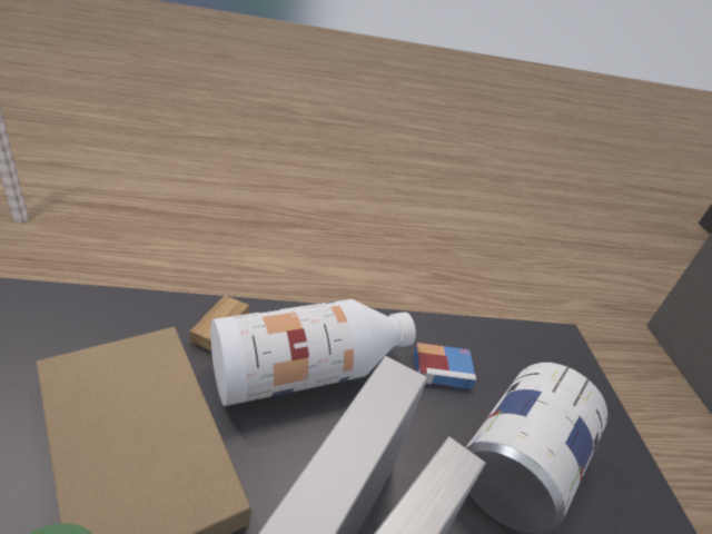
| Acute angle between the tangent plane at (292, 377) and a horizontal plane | 81 degrees |
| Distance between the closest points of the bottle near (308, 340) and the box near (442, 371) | 1.4 centimeters |
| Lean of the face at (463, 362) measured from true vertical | 90 degrees |
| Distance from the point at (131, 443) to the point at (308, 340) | 13.9 centimeters |
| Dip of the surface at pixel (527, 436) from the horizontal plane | 10 degrees |
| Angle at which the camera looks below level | 37 degrees |
